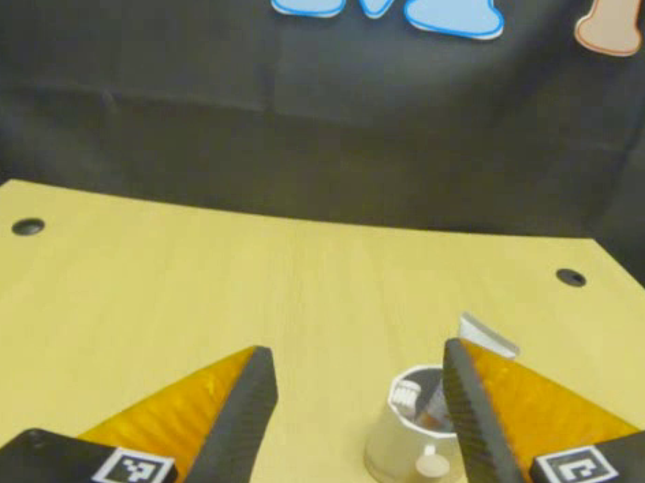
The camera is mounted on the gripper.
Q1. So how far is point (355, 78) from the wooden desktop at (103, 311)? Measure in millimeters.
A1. distance from point (355, 78) to the wooden desktop at (103, 311) is roughly 523 millimeters

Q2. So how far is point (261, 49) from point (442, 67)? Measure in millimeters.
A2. distance from point (261, 49) to point (442, 67) is roughly 280 millimeters

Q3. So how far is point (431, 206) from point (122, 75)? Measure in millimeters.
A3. distance from point (431, 206) to point (122, 75) is roughly 589 millimeters

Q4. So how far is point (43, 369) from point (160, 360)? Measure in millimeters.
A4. distance from point (43, 369) to point (160, 360) is roughly 144 millimeters

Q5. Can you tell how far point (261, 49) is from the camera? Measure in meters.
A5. The estimated depth of point (261, 49) from the camera is 0.602 meters.

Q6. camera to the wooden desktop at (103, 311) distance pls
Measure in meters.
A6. The distance from the camera to the wooden desktop at (103, 311) is 0.511 meters.

